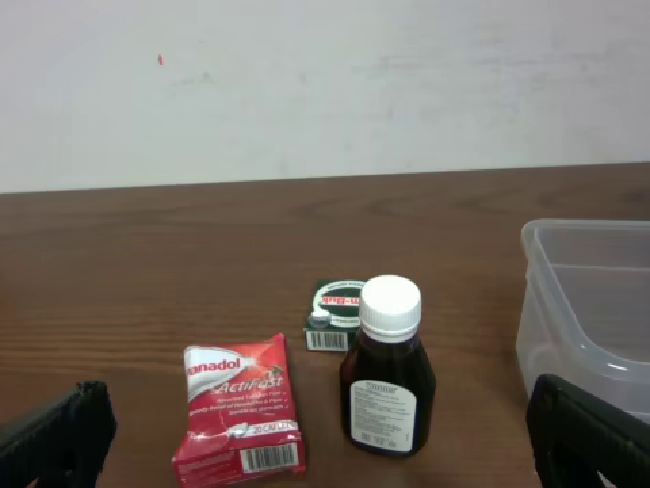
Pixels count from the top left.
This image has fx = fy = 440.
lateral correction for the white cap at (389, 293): Right
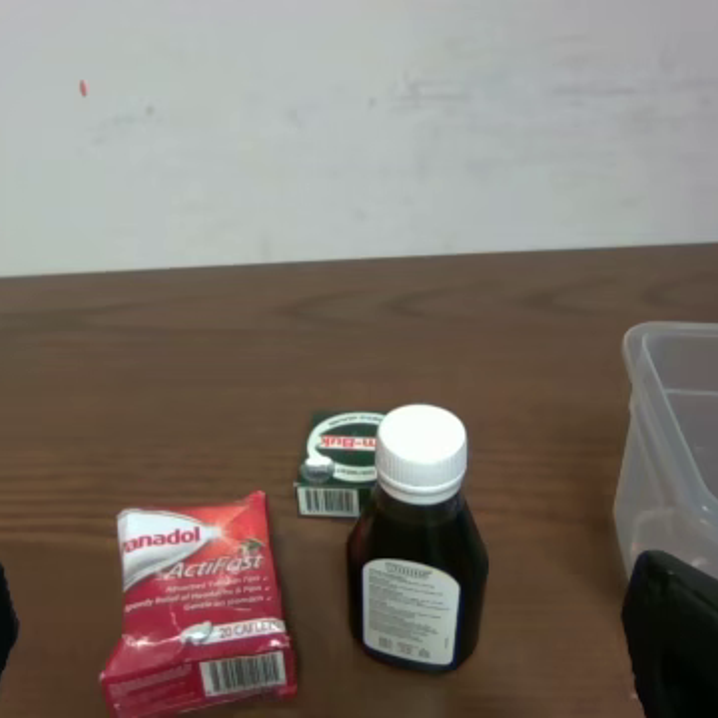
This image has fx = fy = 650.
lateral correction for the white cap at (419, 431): Right
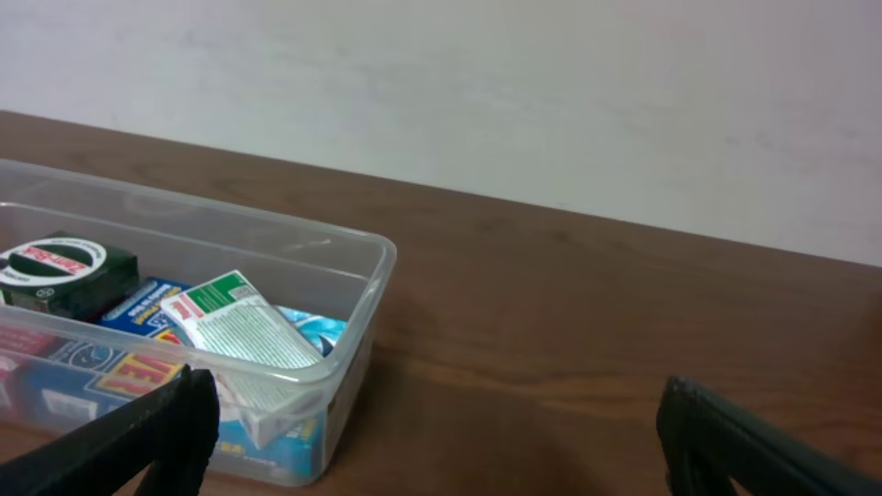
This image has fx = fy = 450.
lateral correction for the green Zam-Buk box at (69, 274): Left
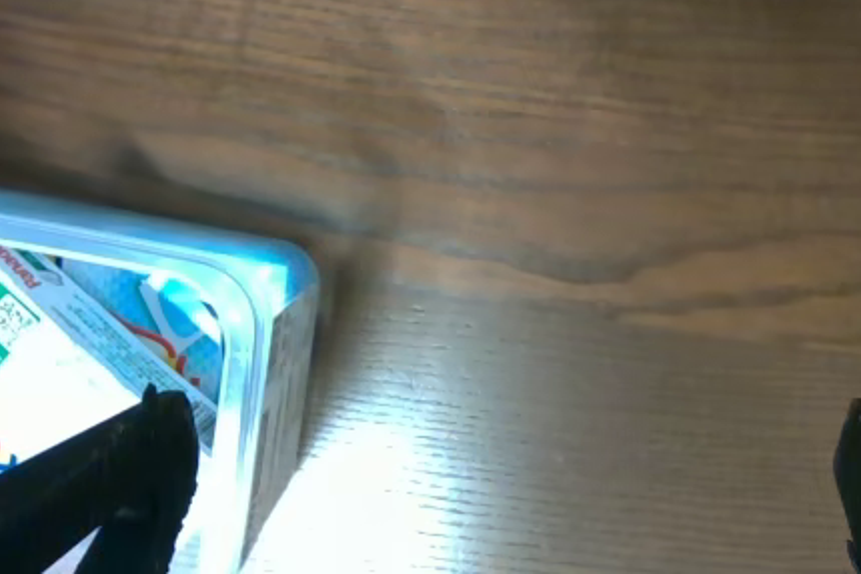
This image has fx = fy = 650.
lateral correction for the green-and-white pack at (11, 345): Left
